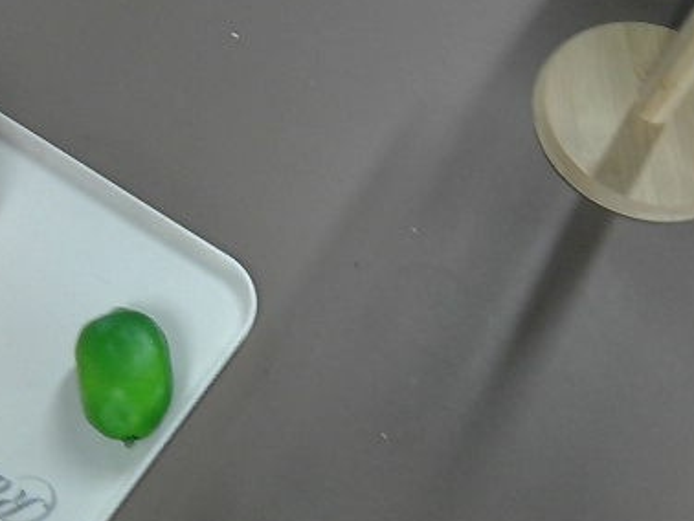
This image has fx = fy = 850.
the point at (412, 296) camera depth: 50.4 cm.
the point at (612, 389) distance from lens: 48.8 cm.
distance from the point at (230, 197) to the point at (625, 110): 26.5 cm.
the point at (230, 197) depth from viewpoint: 52.5 cm.
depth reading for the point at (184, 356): 47.3 cm.
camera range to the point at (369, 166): 54.2 cm.
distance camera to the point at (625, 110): 56.9 cm.
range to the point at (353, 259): 51.2 cm.
